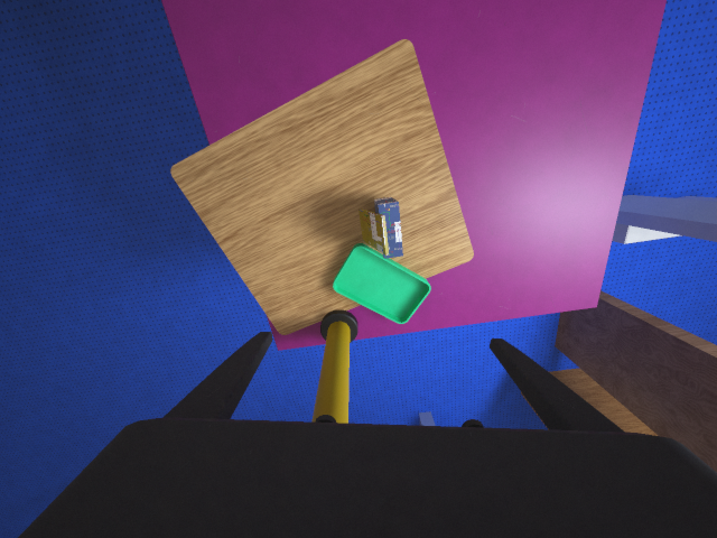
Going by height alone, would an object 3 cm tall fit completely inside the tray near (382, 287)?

Nope.

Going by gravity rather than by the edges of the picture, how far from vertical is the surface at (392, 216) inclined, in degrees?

90

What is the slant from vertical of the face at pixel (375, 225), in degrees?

17

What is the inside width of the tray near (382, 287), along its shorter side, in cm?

11

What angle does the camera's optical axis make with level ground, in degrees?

69

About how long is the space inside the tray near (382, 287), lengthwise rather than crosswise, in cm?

19

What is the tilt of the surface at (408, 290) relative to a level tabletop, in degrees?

0

